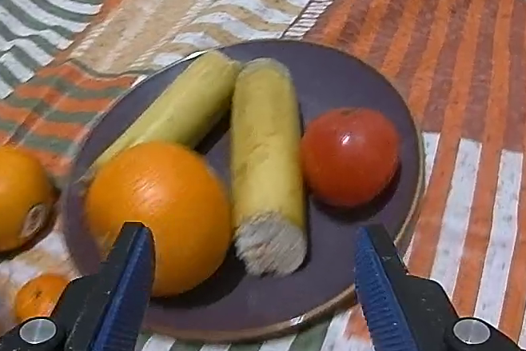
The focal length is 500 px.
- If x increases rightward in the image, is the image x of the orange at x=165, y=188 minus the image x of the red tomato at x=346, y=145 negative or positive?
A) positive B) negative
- B
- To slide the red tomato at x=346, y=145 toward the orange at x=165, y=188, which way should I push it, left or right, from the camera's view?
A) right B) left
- B
